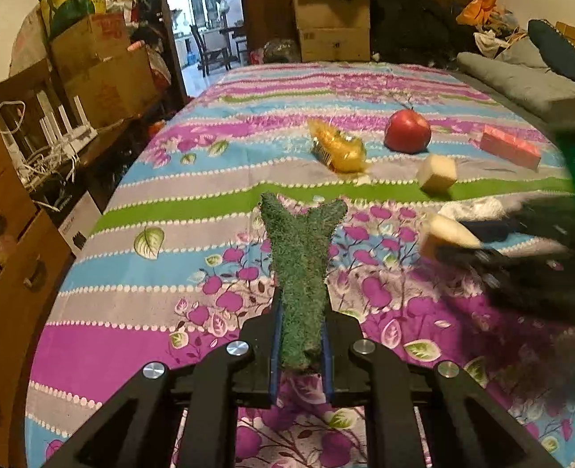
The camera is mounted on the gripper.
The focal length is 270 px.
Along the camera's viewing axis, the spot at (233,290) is 226 mm out.
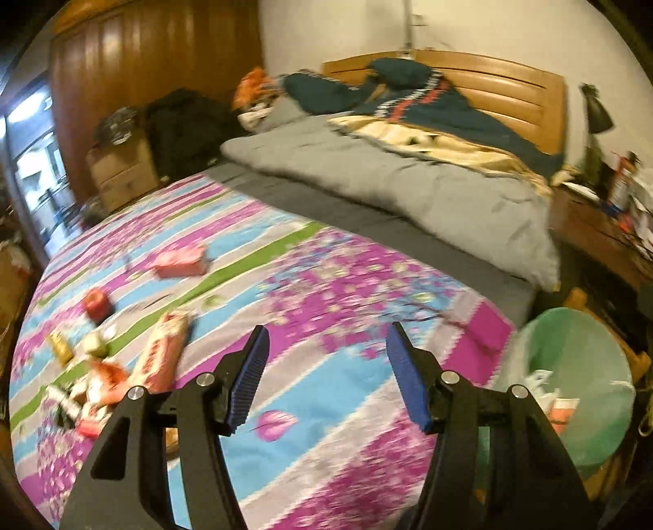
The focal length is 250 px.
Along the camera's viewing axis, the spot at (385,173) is 568 mm out.
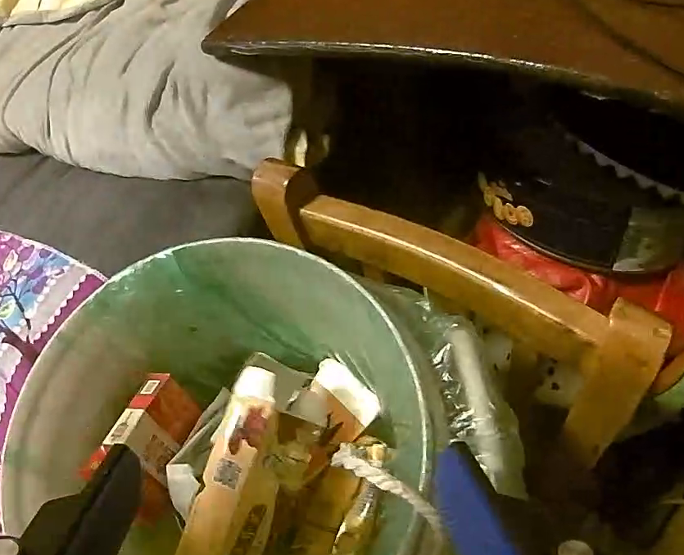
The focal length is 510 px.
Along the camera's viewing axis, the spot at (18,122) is 505 mm out.
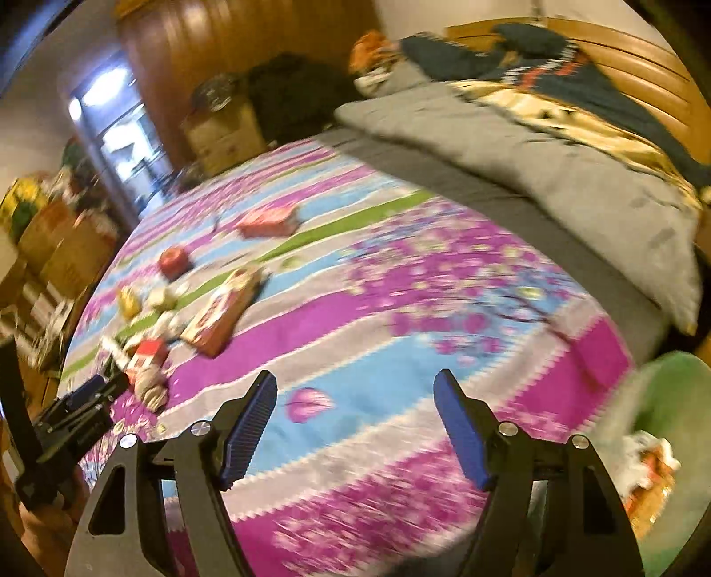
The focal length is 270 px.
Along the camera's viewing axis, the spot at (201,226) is 667 mm out.
